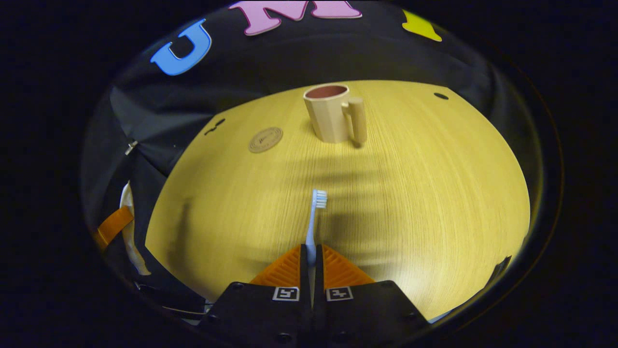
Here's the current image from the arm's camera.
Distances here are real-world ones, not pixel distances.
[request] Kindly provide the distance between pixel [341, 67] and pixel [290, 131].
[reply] about 13.7 inches
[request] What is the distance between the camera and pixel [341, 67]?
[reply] about 15.4 inches
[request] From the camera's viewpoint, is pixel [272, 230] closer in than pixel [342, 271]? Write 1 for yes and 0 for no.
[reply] 0
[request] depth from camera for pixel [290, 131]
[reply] about 13.3 inches
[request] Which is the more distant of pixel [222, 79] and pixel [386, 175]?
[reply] pixel [222, 79]
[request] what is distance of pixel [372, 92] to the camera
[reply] about 14.3 inches
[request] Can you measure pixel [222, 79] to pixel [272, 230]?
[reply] about 25.4 inches
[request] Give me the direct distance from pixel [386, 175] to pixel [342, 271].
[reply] about 6.5 inches
